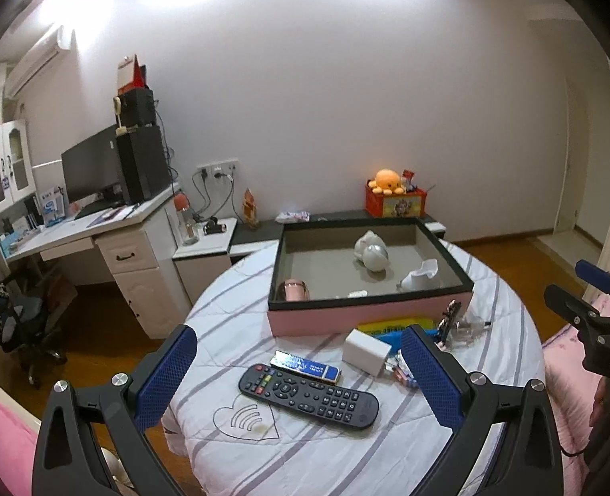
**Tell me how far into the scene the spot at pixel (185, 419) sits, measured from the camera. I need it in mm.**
195 mm.

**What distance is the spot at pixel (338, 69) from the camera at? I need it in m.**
1.080 m.

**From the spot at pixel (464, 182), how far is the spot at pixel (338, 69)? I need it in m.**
1.161 m.

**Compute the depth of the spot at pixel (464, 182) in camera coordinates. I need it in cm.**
147.8 cm.

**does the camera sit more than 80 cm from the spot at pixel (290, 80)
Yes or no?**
Yes.

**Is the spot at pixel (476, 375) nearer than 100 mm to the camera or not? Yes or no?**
Yes.

